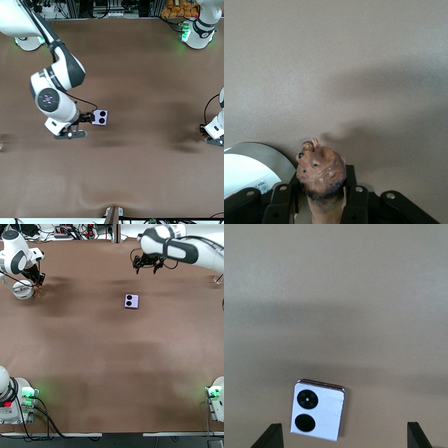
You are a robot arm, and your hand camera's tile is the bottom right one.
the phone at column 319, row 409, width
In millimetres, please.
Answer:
74
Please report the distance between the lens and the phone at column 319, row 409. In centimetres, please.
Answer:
30.4
